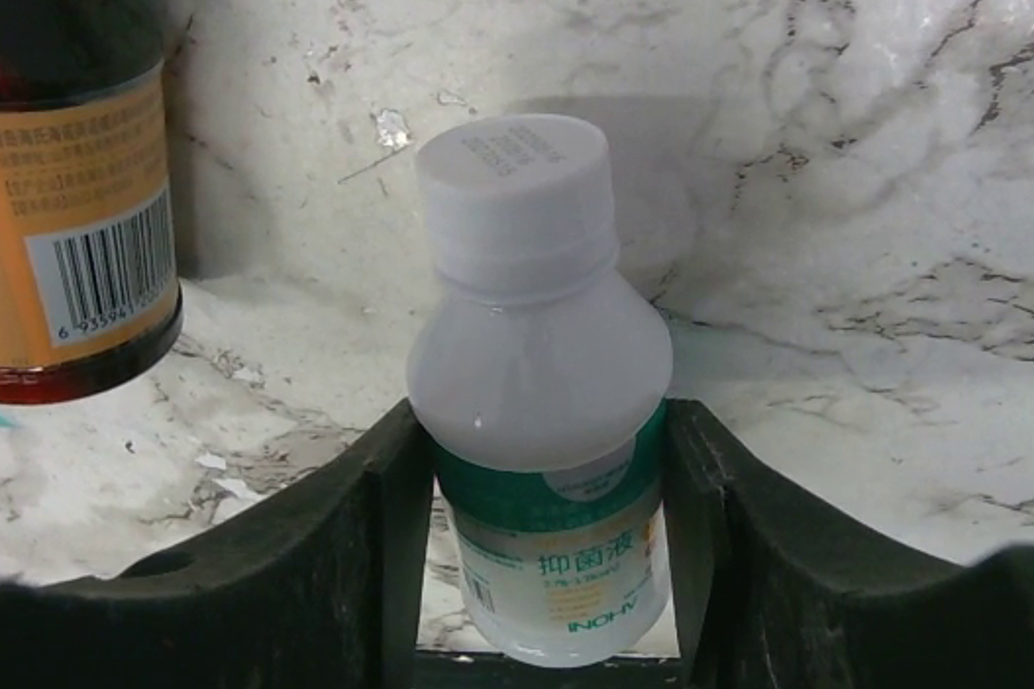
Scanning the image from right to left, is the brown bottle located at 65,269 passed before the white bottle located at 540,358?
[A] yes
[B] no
B
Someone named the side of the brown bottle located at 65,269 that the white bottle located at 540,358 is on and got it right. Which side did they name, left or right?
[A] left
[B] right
B
